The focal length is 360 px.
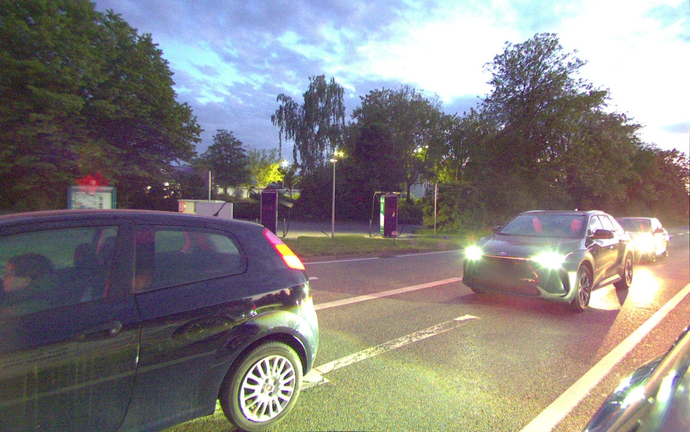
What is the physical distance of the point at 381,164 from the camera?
3707 centimetres

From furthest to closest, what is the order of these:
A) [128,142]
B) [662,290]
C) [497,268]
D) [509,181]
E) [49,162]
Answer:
[509,181], [128,142], [49,162], [662,290], [497,268]

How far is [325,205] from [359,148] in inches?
286

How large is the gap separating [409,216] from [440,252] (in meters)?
25.6

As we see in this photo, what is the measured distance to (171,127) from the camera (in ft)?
66.2

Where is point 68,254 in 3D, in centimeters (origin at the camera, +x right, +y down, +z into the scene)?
(-156, 24, 204)

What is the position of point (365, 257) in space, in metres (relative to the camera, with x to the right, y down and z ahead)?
(0.83, 1.45, 11.68)

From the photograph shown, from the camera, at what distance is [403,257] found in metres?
12.0

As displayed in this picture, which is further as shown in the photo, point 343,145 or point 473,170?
point 473,170

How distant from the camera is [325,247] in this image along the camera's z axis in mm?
13067

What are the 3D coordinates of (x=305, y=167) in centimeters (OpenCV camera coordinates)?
(-346, -422, 3557)

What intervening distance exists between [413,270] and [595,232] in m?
4.16

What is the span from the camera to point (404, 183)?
44956mm

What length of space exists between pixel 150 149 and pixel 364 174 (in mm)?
20281

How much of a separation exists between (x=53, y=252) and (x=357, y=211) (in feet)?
112

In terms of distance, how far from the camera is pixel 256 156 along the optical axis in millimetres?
72865

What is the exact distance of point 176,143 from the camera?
23.1m

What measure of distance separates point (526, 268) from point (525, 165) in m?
26.3

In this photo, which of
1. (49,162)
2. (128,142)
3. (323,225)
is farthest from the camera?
(323,225)

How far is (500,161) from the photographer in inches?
1300

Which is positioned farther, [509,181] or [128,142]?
[509,181]

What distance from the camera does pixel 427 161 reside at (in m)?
40.5
